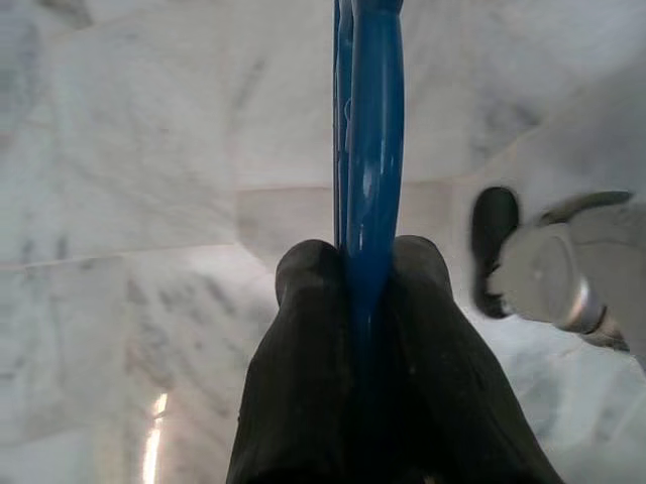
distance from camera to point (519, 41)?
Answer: Approximately 55.1 centimetres.
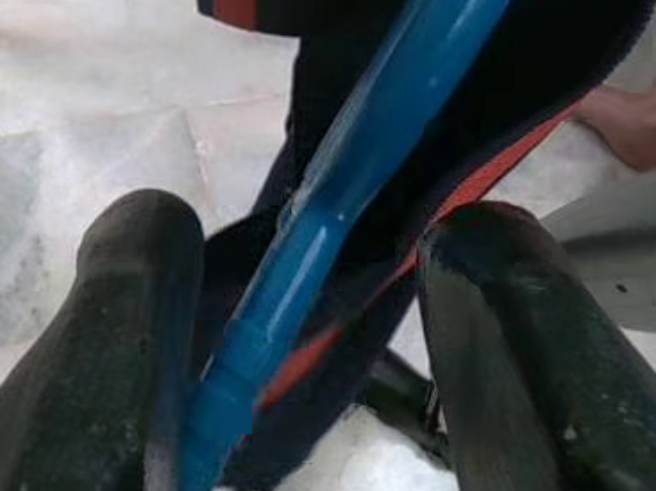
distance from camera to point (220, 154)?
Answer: Approximately 85.5 centimetres.
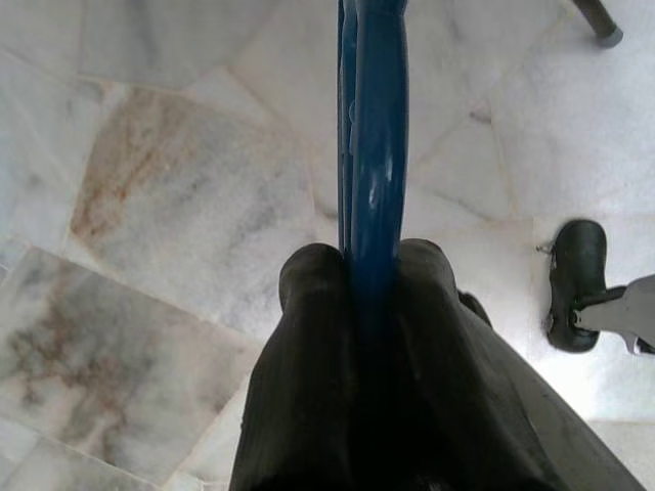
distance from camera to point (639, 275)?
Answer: Approximately 57.6 centimetres.
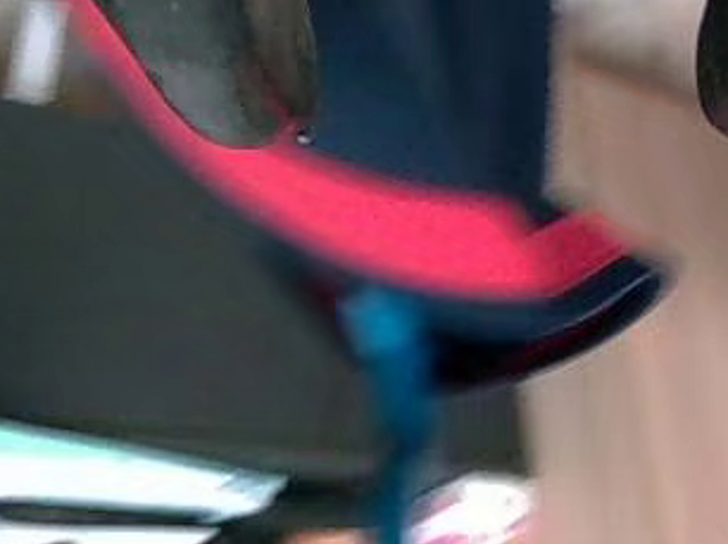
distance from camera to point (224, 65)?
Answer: Approximately 7.9 centimetres.
